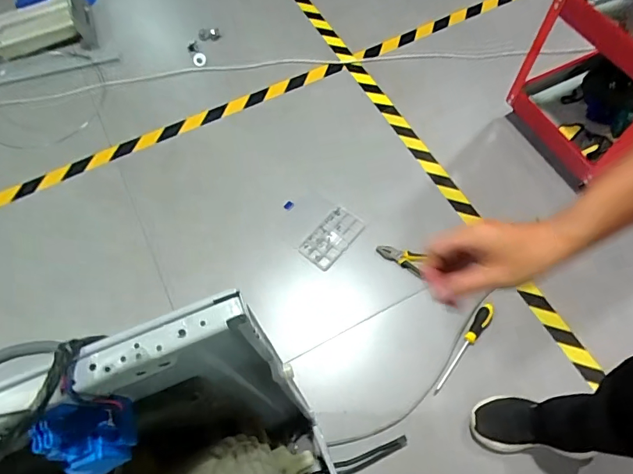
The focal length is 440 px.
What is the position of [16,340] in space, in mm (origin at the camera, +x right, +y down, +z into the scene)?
(-745, 258, 1132)

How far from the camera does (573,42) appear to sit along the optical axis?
1.197 metres

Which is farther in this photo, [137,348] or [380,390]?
[380,390]

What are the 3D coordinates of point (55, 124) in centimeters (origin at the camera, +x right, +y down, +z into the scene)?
(-81.9, -35.5, 142.6)

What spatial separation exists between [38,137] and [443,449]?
143.1cm

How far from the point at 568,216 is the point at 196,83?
52.62 inches

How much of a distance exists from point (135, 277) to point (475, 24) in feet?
4.409

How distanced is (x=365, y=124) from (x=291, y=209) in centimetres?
36.0

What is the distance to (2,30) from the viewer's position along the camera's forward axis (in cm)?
143.6

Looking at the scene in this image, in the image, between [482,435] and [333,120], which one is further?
[333,120]

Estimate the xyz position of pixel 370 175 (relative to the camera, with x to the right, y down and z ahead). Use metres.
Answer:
(0.154, -0.173, 1.240)

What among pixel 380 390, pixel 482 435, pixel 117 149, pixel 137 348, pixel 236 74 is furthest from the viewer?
pixel 236 74

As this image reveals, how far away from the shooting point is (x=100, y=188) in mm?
1271

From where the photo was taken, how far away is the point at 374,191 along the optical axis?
1214 mm

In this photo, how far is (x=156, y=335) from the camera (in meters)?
0.248

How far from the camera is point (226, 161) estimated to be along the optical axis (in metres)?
1.298

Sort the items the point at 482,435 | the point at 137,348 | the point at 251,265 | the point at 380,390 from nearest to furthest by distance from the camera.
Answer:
the point at 137,348
the point at 482,435
the point at 380,390
the point at 251,265

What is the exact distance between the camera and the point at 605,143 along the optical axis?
1083mm

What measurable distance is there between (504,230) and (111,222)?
1179 mm

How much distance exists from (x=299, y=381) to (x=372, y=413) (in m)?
0.178

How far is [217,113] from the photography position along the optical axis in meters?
1.367

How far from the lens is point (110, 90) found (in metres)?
1.404

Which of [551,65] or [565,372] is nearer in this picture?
[565,372]
